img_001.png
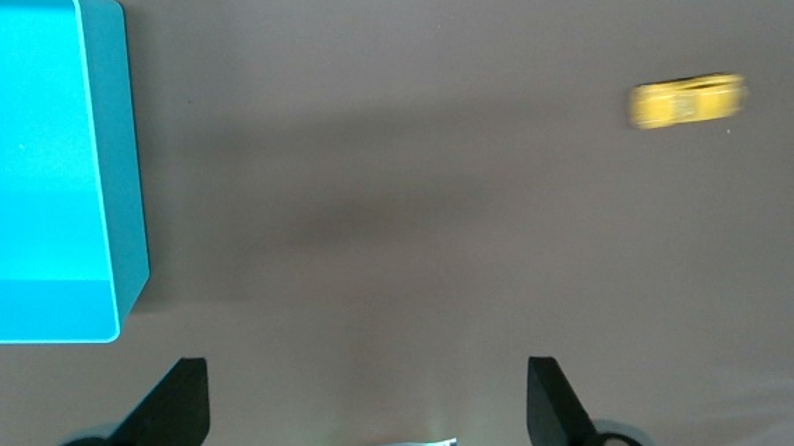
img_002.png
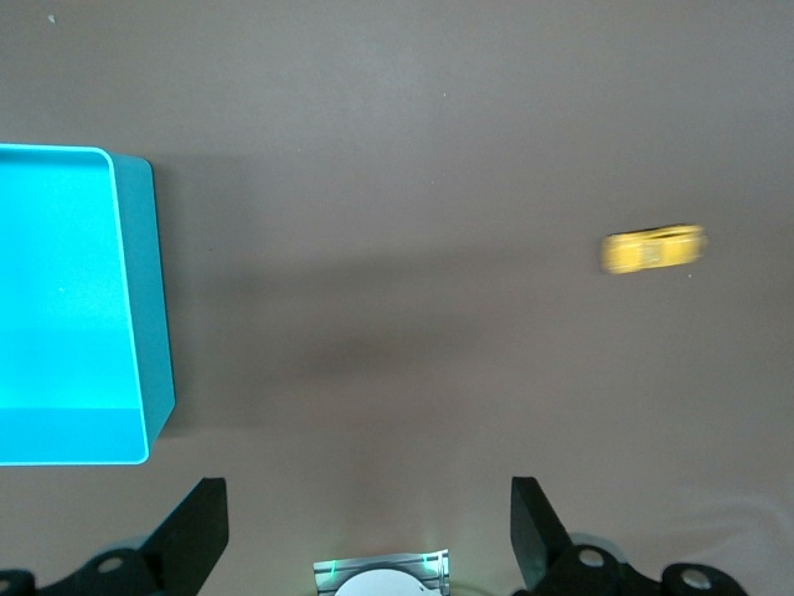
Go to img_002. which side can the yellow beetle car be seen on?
right
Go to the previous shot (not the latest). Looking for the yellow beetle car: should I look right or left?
right
